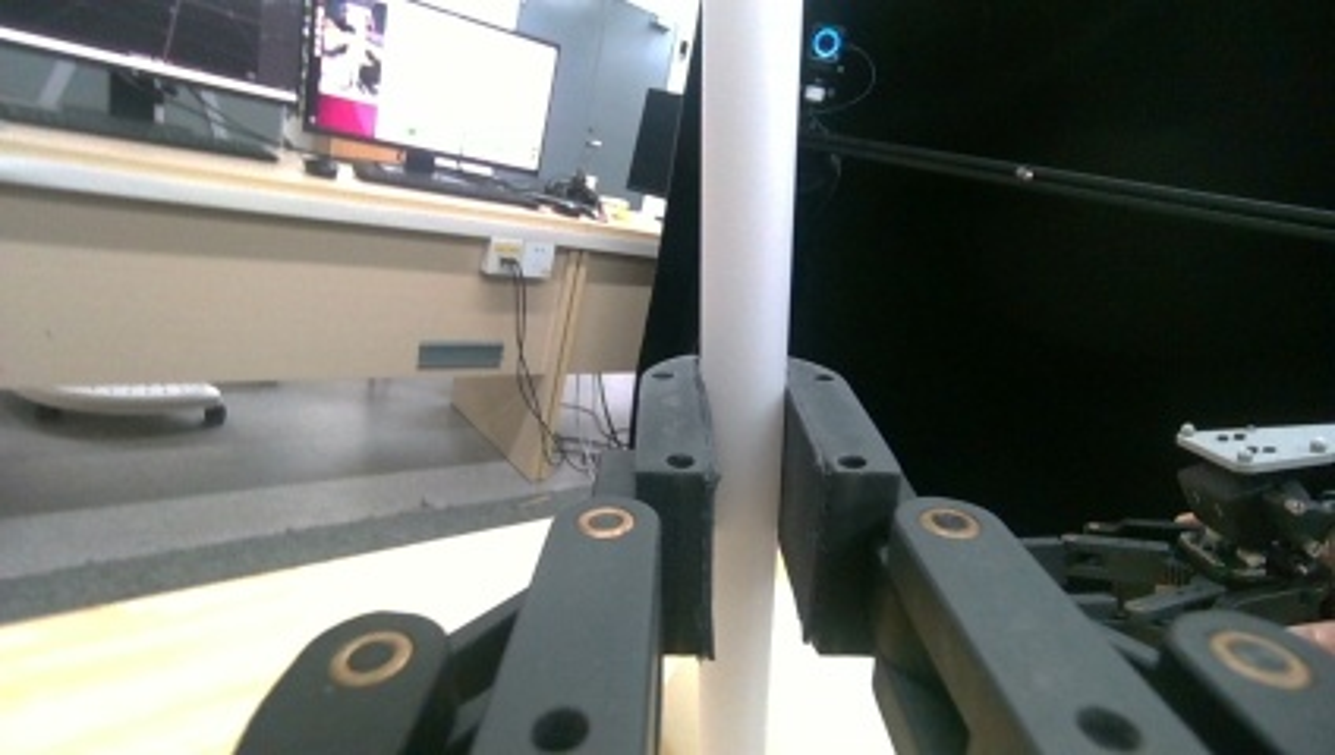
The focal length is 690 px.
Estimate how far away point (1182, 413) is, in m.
1.07
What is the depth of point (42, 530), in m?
1.29
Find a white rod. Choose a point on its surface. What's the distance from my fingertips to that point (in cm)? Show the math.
Where the fingertips would meet: at (726, 423), depth ≈ 11.4 cm
White rod: at (754, 268), depth ≈ 9.4 cm
Ahead = object depth − fingertip depth = 9.4 − 11.4 = -2.0 cm
Right of the fingertips ≈ 0.2 cm
Down from the fingertips ≈ -2.2 cm
Straight-line distance = √(ahead² + right² + down²) = √((-2.0)² + 0.2² + (-2.2)²) = 3.0 cm
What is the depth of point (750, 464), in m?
0.10
